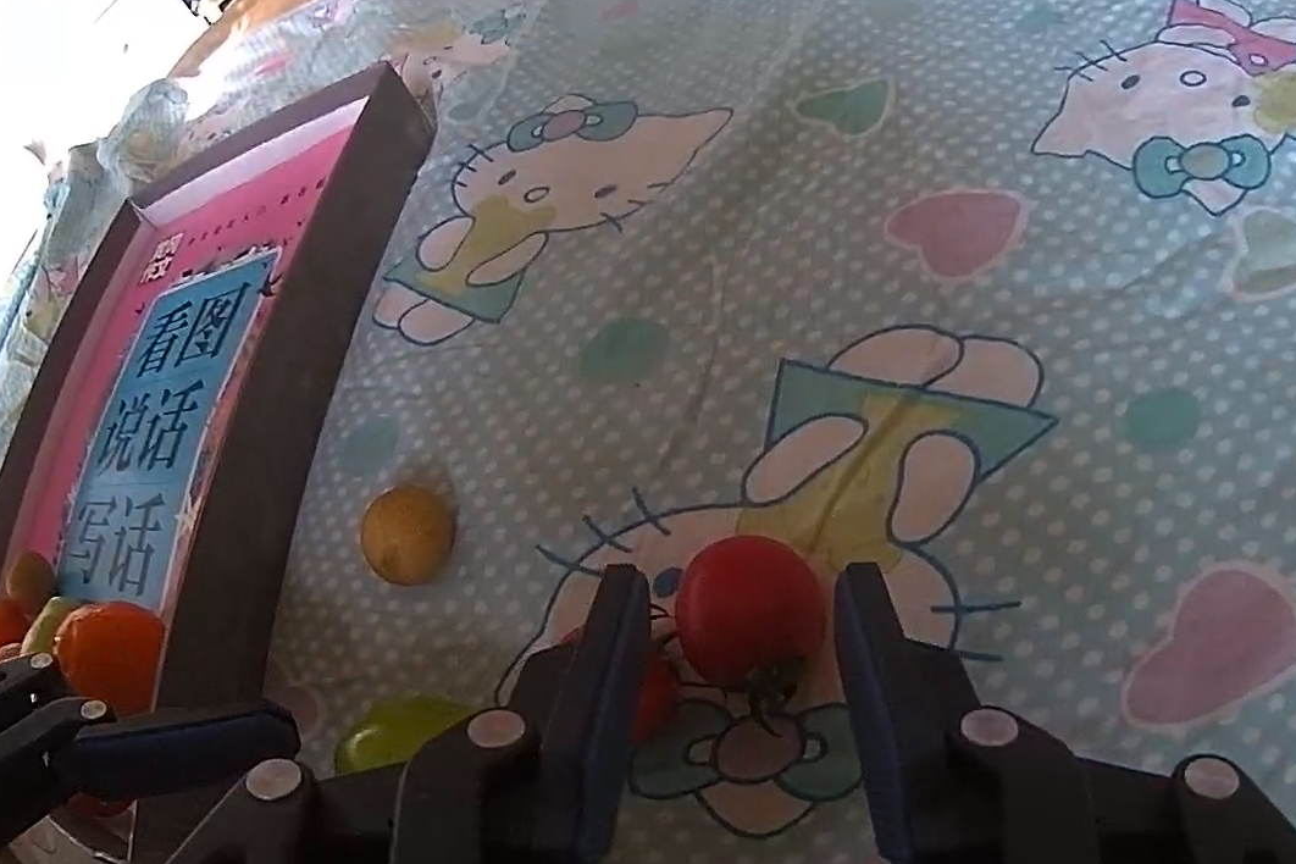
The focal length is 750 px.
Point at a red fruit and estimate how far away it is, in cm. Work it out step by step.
Location: (751, 615)
Edge pixels: (731, 689), (769, 539)
Size in the image = √((769 - 731)² + (689 - 539)²) = 155 px
Real size ≈ 3.0 cm
Depth = focal length × real size / size in the image = 750 × 3.0 / 155 = 14.5 cm
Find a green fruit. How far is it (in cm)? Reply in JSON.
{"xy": [404, 725], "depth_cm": 13.3}
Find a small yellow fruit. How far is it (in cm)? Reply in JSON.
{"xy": [404, 527], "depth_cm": 16.5}
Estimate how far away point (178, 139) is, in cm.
42.2
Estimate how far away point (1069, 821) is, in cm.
6.2
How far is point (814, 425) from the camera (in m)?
0.169
